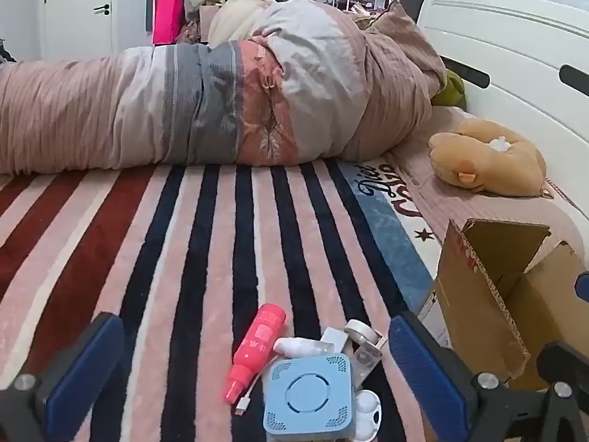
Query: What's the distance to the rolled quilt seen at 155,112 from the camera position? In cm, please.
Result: 53.5 centimeters.
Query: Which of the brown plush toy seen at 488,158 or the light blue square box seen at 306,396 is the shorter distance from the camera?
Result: The light blue square box.
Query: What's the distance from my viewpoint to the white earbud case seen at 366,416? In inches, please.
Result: 9.9 inches.
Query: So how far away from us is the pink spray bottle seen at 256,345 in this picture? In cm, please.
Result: 30.2 centimeters.
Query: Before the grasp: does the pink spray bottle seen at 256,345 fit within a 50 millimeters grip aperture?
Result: Yep.
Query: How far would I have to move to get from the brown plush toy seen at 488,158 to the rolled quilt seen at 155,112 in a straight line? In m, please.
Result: 0.631 meters.
